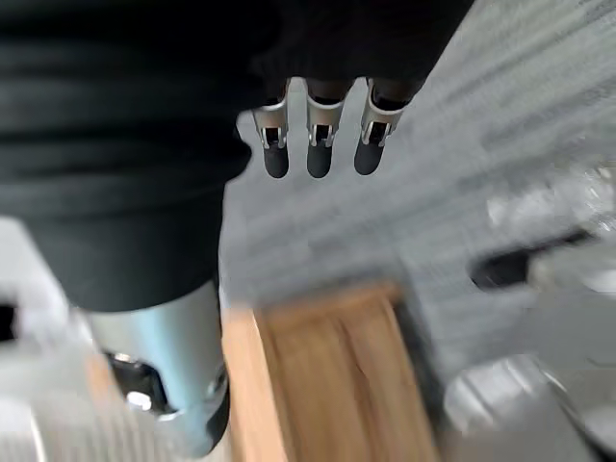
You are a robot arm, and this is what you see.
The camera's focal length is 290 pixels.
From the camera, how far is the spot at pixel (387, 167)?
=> 67.6 centimeters
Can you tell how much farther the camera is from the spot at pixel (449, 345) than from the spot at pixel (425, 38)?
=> 53.5 centimeters
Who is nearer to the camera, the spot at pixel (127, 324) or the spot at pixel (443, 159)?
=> the spot at pixel (127, 324)
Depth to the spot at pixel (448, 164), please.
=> 61.6 centimeters
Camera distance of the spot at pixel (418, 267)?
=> 64.0 centimeters
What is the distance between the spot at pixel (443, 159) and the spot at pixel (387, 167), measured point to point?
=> 11.6 centimeters
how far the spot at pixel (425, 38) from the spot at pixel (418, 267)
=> 62.4 centimeters
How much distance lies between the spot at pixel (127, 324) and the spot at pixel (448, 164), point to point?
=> 67.9 centimeters
